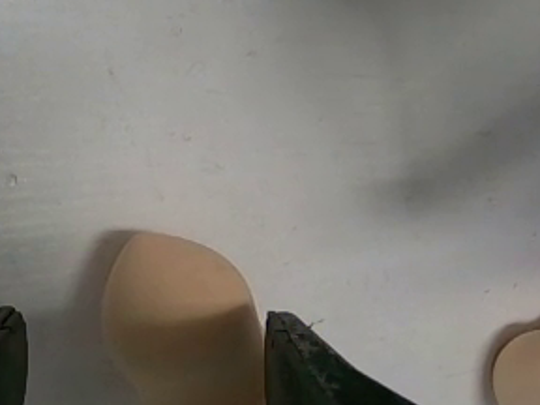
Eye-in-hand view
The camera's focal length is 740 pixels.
At which pixel can you see a plain peach sponge, and how far away, in millimetres? Don't guess: give None if it isn't shown. Answer: (186, 383), 150 mm
